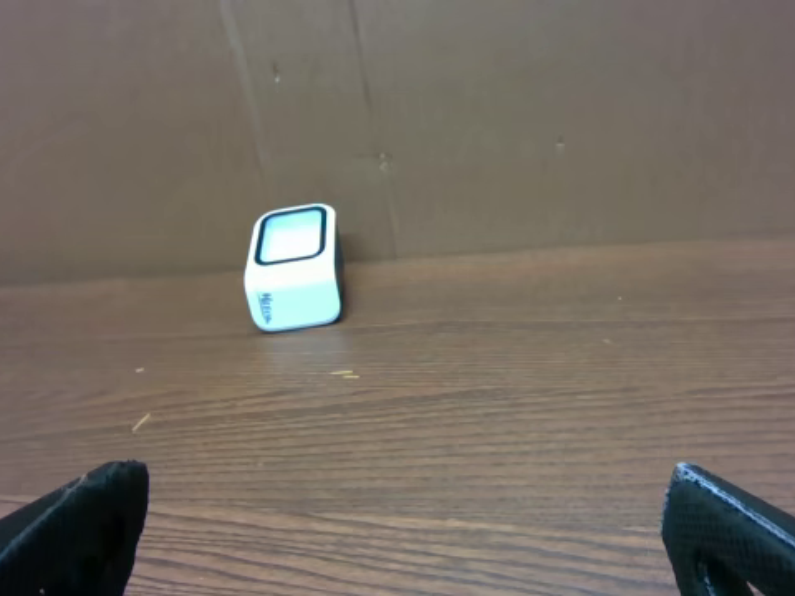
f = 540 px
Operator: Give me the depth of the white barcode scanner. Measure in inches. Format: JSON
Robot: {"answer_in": 20.4}
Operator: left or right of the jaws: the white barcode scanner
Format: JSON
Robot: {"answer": "left"}
